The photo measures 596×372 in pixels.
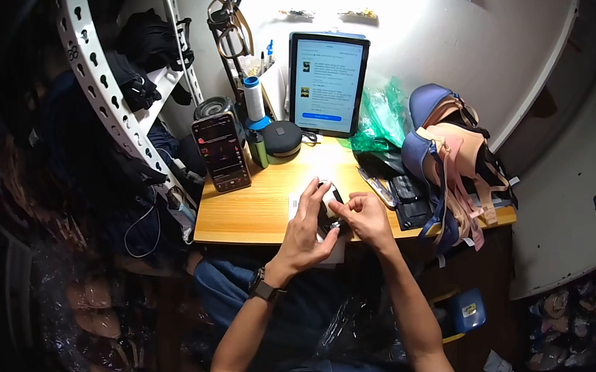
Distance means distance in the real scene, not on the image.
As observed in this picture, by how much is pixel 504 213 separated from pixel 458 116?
0.283 metres

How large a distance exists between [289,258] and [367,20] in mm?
499

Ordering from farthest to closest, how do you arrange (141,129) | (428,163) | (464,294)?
(464,294), (428,163), (141,129)

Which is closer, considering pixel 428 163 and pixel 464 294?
pixel 428 163

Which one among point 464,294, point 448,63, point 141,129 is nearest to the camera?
point 141,129

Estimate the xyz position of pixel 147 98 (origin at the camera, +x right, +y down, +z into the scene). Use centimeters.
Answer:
(-22.8, -13.1, 25.5)

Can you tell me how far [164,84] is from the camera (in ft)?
1.113

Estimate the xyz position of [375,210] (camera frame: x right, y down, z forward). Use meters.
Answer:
(0.116, 0.036, 0.316)

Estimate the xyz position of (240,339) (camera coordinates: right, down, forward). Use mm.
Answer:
(-88, 221, 258)

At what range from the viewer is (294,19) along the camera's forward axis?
38.2cm

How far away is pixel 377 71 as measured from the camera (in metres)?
0.484

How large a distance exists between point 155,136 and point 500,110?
1.172 metres

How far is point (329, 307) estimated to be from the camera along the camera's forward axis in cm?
44.6

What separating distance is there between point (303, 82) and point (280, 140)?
138 mm

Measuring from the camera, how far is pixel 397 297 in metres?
0.271

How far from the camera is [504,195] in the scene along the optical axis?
386 mm

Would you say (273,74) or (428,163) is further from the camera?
(273,74)

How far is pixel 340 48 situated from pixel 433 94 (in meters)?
0.242

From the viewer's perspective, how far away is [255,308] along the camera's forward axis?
277 mm

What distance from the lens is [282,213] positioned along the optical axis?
1.377 feet

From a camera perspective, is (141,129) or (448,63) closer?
(141,129)

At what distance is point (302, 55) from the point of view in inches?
15.74

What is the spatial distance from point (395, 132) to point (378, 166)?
3.82 inches
